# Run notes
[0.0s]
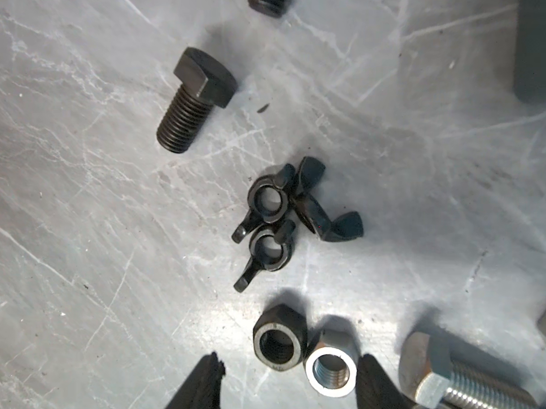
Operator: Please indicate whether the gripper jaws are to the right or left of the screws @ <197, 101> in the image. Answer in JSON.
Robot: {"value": "right"}
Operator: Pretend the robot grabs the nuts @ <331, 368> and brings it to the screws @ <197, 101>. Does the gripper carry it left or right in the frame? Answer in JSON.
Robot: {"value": "left"}
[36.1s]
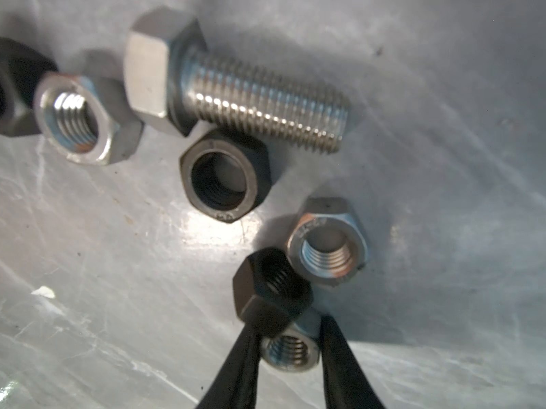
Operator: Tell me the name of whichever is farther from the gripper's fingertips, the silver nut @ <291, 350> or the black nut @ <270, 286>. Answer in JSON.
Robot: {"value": "black nut"}
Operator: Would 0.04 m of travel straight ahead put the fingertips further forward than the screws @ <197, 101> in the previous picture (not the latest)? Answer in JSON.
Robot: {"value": false}
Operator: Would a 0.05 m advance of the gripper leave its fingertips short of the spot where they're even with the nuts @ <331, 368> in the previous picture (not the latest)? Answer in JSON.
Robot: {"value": false}
